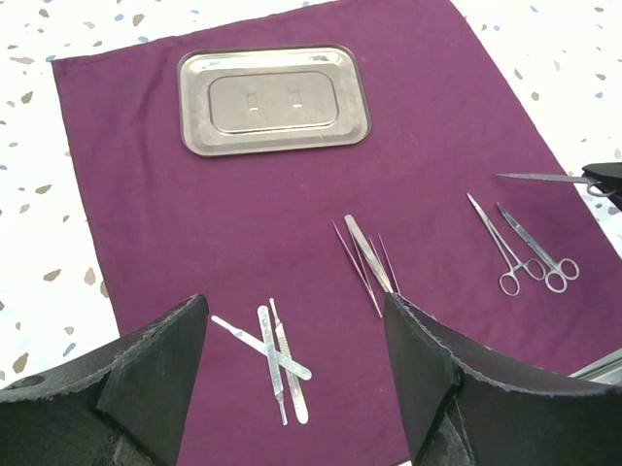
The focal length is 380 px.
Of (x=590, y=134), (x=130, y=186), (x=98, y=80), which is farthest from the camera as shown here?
(x=590, y=134)

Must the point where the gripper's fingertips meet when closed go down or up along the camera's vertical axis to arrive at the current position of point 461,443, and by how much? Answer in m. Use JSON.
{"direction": "down", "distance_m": 0.017}

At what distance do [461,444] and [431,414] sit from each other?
0.69 inches

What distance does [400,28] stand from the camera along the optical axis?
0.579 m

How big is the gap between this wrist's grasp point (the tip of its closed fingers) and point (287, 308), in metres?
0.286

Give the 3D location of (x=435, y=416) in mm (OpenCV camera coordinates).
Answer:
(28, 43, 89)

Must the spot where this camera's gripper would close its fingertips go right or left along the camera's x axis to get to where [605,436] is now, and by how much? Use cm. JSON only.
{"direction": "right", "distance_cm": 4.1}

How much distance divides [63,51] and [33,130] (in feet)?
0.408

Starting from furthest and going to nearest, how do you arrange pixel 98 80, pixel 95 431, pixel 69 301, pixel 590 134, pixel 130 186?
pixel 590 134, pixel 98 80, pixel 130 186, pixel 69 301, pixel 95 431

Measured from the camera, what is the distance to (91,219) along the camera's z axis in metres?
0.436

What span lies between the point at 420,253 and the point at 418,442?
37.8 centimetres

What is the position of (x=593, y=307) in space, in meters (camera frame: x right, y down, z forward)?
(0.346, 0.089, 0.470)

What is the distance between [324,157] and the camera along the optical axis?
49.2cm

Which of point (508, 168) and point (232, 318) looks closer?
point (232, 318)

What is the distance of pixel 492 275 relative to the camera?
46.8cm

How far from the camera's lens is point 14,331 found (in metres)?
0.392

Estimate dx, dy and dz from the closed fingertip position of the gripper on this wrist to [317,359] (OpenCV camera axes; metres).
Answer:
(0.008, 0.110, 0.265)

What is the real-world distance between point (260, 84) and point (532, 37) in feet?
1.481

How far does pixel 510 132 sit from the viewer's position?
0.542 meters

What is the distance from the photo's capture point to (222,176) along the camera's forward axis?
1.536 feet

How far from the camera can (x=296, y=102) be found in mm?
513

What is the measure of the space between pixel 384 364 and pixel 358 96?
354 mm

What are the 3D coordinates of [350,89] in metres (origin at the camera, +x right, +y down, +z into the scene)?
(0.046, -0.205, 0.528)

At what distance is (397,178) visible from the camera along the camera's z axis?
0.495 metres

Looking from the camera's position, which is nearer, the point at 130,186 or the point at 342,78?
the point at 130,186
